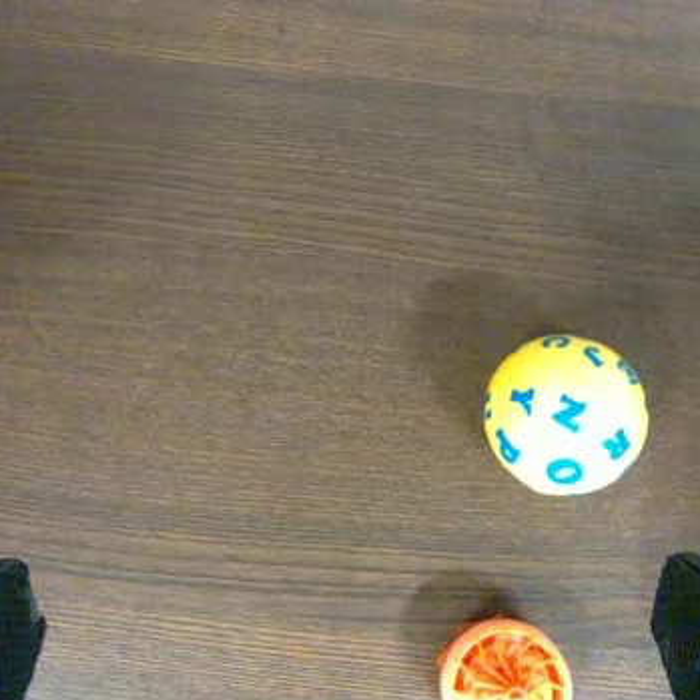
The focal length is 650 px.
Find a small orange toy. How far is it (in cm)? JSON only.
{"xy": [504, 670], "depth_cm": 25.8}
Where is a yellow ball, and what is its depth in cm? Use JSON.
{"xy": [566, 418], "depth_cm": 24.5}
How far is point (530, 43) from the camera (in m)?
0.357
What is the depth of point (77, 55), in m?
0.354
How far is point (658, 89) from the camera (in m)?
0.351
